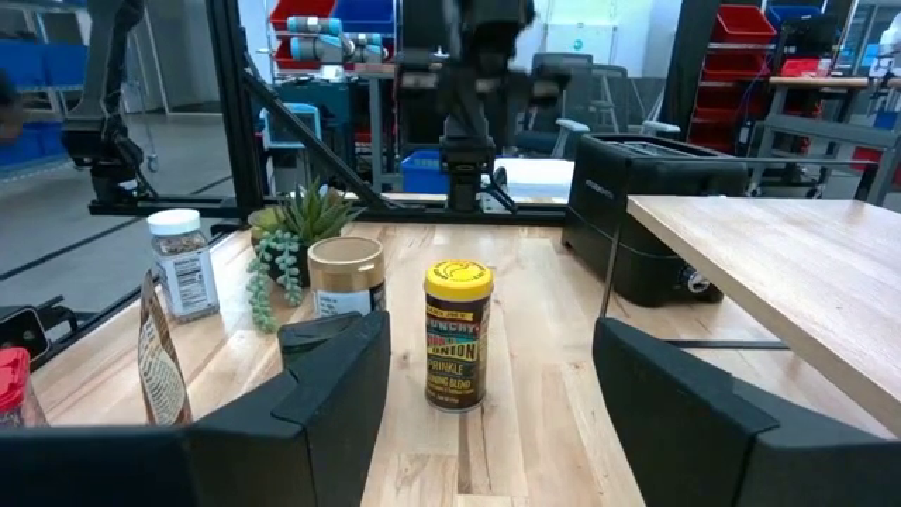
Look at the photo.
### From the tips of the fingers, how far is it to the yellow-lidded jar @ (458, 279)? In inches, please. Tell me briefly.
The gap is 8 in.

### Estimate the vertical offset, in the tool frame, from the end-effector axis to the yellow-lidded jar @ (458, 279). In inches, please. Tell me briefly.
Move the gripper 3 in down.

